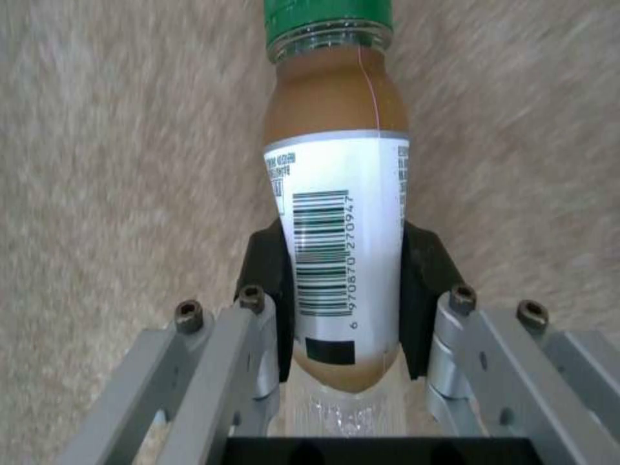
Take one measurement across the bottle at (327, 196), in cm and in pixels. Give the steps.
True span ≈ 4.3 cm
Endpoints: (274, 196), (405, 196)
Span in the image = 405 − 274 = 131 px
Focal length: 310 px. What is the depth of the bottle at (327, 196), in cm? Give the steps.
Distance from the camera = focal length × true span ÷ span in the image = 310 × 4.3 ÷ 131 = 10.2 cm
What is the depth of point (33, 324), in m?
0.19
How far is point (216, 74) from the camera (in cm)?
16.3
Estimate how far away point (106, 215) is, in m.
0.18
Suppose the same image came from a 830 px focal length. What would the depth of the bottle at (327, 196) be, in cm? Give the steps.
Distance from the camera = focal length × true span ÷ span in the image = 830 × 4.3 ÷ 131 = 27.2 cm
